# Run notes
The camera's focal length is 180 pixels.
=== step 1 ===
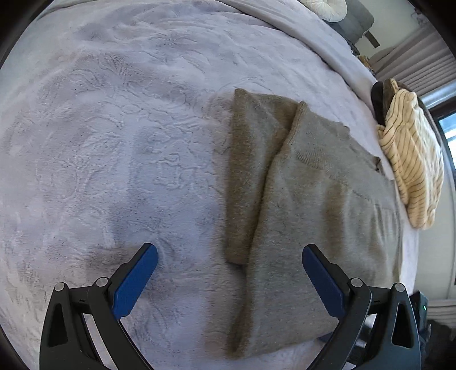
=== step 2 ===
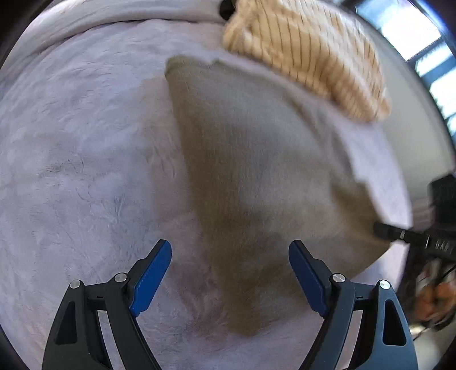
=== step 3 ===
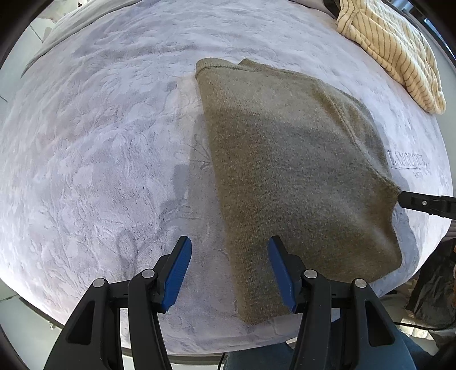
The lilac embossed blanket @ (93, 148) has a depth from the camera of 6.7 inches.
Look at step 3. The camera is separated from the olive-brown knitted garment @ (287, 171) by 5.6 inches.
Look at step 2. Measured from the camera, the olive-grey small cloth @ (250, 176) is 5.6 inches away.
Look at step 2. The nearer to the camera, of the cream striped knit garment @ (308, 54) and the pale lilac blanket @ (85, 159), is the pale lilac blanket.
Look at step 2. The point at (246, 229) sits 5.3 inches from the camera.
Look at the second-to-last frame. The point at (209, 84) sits 6.3 inches from the camera.
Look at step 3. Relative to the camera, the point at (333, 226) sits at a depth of 5.3 inches.
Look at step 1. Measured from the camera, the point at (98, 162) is 4.1 inches away.
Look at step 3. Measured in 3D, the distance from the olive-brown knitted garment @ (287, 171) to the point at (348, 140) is 3.8 inches.
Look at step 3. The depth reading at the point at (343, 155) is 6.0 inches.
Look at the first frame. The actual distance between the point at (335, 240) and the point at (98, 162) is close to 9.3 inches.
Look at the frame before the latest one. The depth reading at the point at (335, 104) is 13.0 inches.
